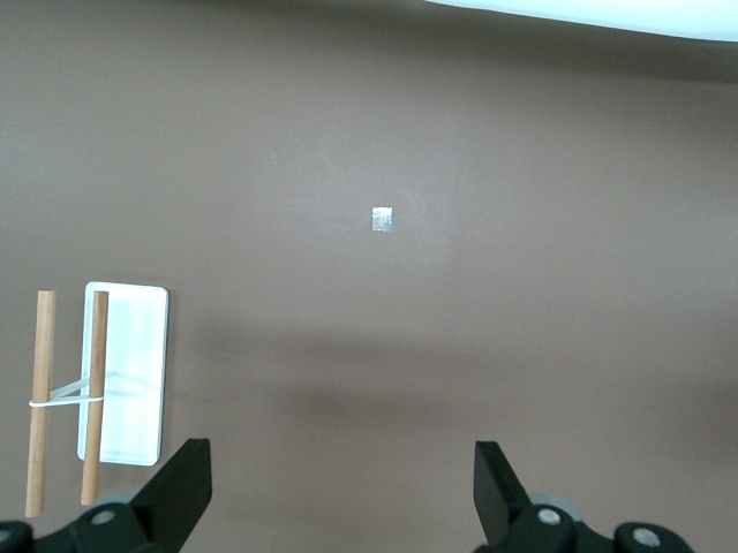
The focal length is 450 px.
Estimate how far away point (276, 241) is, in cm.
58.9
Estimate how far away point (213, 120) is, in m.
0.580
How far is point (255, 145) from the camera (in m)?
0.582
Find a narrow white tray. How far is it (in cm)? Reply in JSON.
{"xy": [136, 308], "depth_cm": 58.8}
